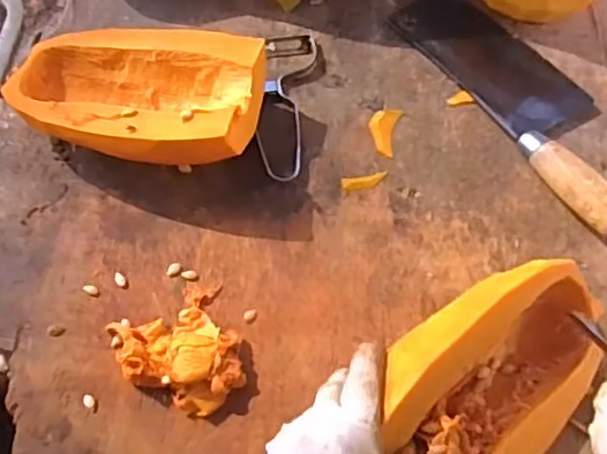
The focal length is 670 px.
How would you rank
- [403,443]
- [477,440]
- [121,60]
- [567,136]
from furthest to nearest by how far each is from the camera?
1. [567,136]
2. [121,60]
3. [477,440]
4. [403,443]

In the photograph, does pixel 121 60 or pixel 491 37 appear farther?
pixel 491 37

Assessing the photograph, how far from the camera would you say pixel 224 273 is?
20.25 inches

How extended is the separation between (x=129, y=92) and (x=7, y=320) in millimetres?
210

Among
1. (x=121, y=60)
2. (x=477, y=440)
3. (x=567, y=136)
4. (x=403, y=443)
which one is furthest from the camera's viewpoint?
(x=567, y=136)

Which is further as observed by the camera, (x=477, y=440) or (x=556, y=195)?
(x=556, y=195)

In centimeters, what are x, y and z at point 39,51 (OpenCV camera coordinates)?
(-21.9, -14.6, 51.9)

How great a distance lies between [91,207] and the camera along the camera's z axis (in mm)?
520

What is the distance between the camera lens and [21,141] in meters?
0.529

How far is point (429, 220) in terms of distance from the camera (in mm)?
547

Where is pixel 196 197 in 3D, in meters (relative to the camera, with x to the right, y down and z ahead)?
(-0.088, -0.024, 0.536)

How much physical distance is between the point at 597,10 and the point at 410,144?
0.749ft

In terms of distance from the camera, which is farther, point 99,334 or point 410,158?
point 410,158

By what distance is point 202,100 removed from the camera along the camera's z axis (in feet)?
1.773

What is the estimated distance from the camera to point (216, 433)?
471 millimetres

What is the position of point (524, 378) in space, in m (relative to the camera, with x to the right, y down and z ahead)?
(0.142, 0.099, 0.480)

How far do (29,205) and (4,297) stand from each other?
78 mm

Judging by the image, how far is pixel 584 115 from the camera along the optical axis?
0.592 m

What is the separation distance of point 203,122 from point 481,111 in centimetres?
24.6

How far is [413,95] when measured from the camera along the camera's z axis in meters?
0.594

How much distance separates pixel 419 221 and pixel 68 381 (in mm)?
294

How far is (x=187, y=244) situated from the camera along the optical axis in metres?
0.520

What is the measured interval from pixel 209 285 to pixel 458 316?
0.183 m
